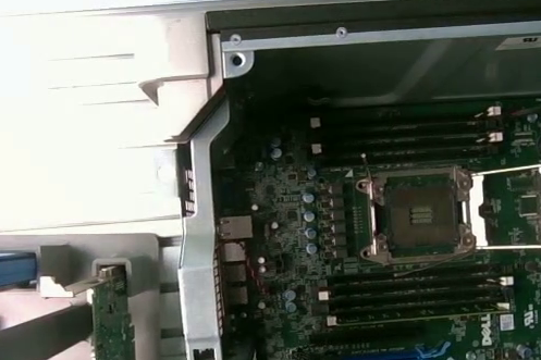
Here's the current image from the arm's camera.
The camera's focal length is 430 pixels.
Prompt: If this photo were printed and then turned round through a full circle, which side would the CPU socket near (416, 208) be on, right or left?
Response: right

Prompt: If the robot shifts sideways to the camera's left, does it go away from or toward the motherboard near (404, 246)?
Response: away from

